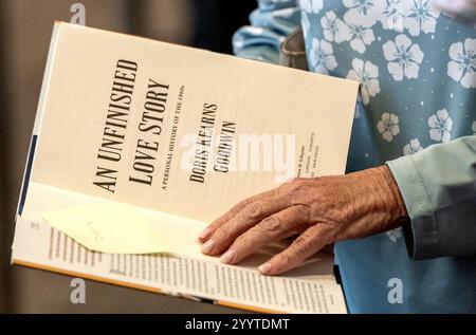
length estimate for the yellow sticky note at (110, 229) (m)	0.093
the open book at (174, 165) camera range (m)	0.936
